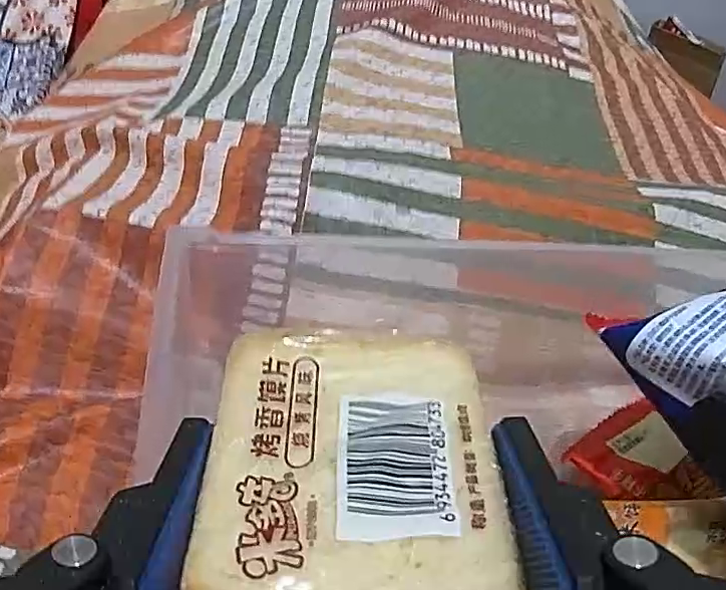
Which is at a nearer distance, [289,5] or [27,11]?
[289,5]

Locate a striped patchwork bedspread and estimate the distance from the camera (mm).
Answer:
[408, 101], 370 mm

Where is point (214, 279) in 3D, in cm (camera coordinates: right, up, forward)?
(-4.7, 0.5, 19.0)

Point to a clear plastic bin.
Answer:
[198,322]

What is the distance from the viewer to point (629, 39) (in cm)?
53.6

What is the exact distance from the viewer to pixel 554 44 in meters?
0.434

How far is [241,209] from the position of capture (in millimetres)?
280

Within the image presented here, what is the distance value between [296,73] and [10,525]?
0.983 feet

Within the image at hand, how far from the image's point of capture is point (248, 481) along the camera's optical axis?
0.101m

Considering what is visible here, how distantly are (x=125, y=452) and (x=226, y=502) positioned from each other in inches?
4.80

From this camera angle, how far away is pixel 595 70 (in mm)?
428

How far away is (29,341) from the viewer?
0.765 ft

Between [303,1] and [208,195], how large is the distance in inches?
9.00

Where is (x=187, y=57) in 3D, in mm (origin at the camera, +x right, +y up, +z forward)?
(-125, 168, 404)

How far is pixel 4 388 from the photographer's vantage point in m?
0.221

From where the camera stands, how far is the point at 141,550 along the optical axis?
0.079 metres

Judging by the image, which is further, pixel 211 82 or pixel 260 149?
pixel 211 82

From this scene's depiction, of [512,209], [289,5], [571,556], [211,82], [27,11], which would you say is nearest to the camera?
[571,556]

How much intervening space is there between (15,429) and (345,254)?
0.134 meters
